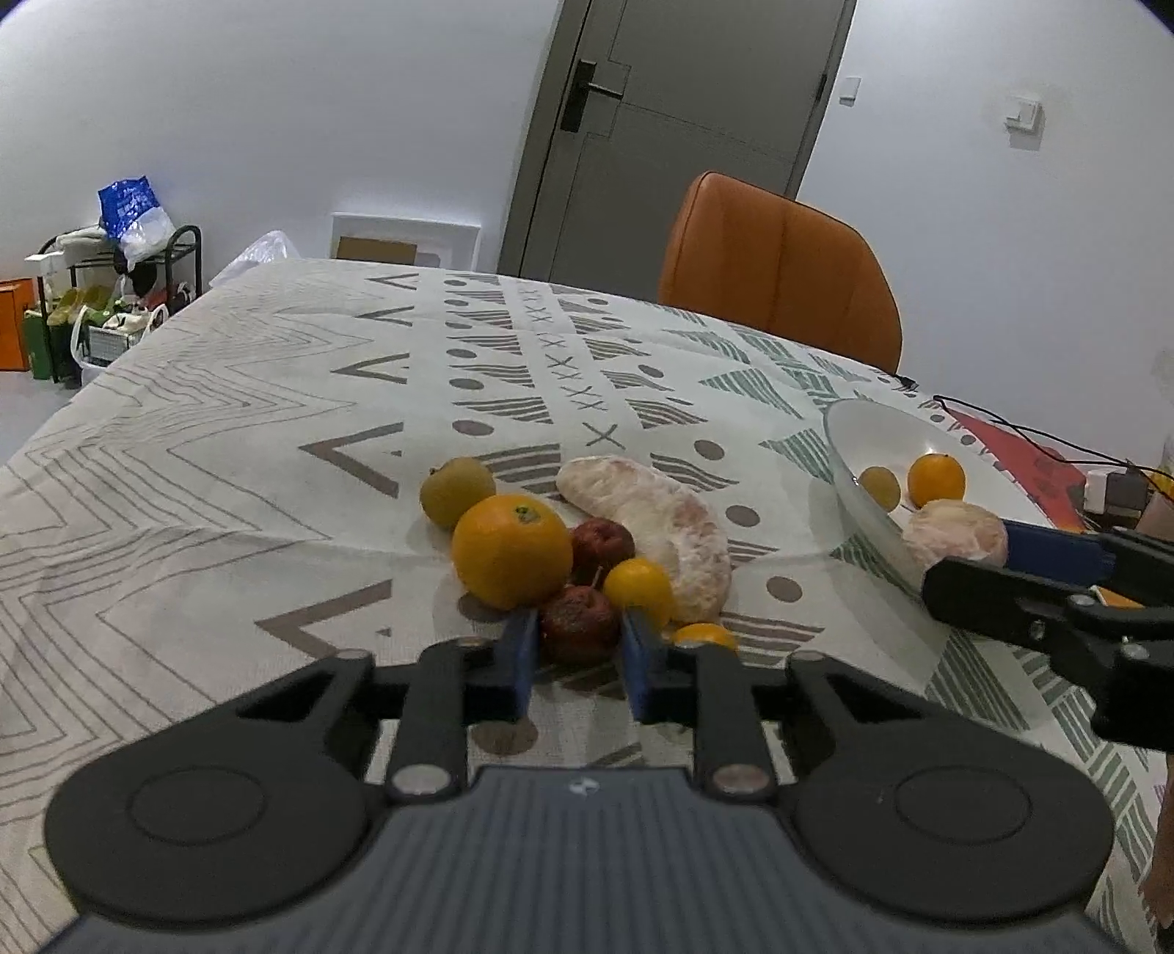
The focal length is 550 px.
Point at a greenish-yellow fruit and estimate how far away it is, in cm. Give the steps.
Position in the image: (457, 490)
Edge pixels: (425, 515), (483, 464)
Apparent span = sqrt((483 - 425)^2 + (515 - 464)^2) = 77 px
Actual span ≈ 2.8 cm
Distance from the camera = focal length * actual span / apparent span = 550 * 2.8 / 77 = 20.0 cm
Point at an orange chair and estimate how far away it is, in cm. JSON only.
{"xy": [778, 265], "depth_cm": 76.7}
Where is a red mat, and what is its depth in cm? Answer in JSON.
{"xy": [1027, 456], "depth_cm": 55.8}
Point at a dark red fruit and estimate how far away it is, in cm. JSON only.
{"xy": [580, 621], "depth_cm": 15.8}
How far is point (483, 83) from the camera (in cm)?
121.8
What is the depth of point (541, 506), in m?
0.174
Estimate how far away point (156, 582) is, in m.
0.137
